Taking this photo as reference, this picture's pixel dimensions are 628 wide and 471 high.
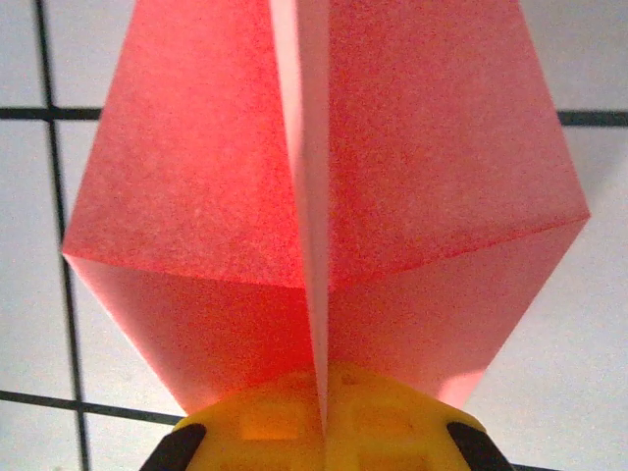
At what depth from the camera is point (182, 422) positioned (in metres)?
0.066

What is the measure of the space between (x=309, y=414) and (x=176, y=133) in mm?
52

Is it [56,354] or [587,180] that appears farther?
[56,354]

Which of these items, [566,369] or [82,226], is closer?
[82,226]

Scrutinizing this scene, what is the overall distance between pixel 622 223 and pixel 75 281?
161 mm

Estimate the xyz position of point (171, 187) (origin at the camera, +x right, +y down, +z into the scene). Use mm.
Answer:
(-23, -8, 62)

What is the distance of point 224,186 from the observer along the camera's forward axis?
6.3cm

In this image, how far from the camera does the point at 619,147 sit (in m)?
0.094

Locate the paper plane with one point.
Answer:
(325, 177)

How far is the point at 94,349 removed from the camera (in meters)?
0.131

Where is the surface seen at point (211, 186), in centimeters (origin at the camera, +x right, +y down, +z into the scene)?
(-1.7, -0.9, 6.3)

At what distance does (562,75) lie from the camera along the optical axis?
0.093 meters

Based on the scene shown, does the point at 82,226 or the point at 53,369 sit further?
the point at 53,369

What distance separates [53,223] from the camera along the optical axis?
12.5 cm

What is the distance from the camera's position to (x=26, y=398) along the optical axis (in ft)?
0.462

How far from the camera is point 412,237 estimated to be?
2.59 inches

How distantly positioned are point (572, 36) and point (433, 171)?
0.059 m

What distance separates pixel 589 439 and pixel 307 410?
9.2 cm
